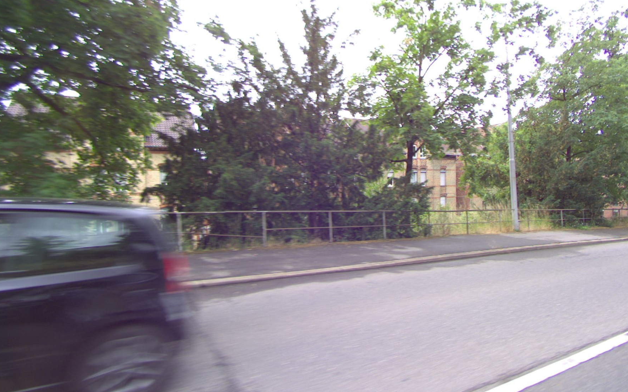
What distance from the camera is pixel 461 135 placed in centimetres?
1280

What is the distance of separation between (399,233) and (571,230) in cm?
795

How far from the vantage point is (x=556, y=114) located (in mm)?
18624

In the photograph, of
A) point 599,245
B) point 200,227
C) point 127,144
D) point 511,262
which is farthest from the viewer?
point 127,144

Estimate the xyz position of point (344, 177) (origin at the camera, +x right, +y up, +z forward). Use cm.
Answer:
(88, 53, 1030)

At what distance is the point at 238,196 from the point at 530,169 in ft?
50.8

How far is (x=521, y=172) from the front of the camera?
17930 mm

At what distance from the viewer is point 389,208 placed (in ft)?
37.1

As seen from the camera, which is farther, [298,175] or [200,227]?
[298,175]

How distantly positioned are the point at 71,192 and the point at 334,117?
6.97 metres

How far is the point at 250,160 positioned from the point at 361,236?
4.18m

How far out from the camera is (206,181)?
1015 centimetres

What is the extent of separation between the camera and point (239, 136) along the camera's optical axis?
33.6 ft

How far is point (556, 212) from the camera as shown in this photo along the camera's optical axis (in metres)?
16.9

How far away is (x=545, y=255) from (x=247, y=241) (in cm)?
885

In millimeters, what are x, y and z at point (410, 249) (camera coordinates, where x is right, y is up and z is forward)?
(2496, -1334, 8966)

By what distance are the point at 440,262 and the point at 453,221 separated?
231 inches

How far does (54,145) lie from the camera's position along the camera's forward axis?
8220 mm

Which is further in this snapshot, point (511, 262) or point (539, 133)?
point (539, 133)

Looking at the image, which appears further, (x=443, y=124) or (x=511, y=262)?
(x=443, y=124)

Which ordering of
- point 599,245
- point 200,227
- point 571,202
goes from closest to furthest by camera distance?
point 200,227, point 599,245, point 571,202

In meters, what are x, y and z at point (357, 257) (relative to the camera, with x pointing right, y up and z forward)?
(1.01, -1.36, 8.07)

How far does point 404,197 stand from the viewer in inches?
436
